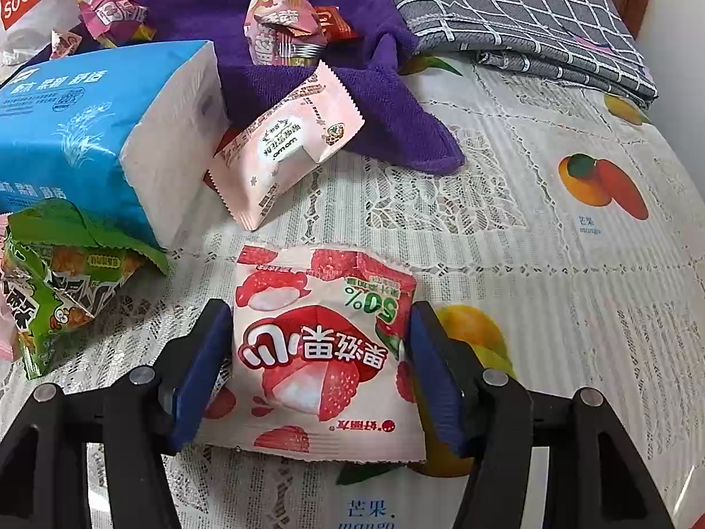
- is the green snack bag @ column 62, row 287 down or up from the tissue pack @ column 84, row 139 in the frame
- down
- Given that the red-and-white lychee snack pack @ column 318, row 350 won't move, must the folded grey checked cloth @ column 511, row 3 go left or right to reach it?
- left
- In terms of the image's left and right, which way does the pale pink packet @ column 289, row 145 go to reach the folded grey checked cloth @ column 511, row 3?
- right
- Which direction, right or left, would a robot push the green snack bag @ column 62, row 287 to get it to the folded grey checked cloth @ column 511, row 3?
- right
